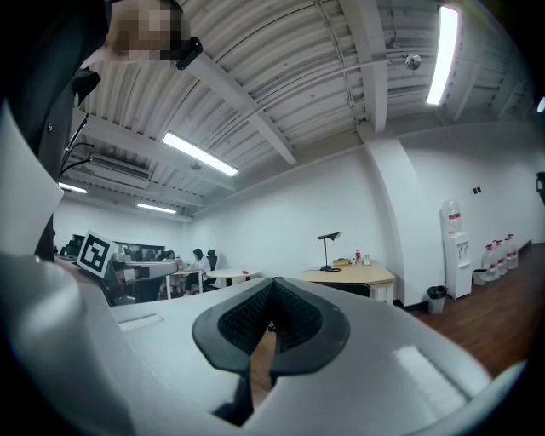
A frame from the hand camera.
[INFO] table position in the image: <347, 276>
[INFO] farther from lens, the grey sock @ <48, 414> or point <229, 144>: Not found
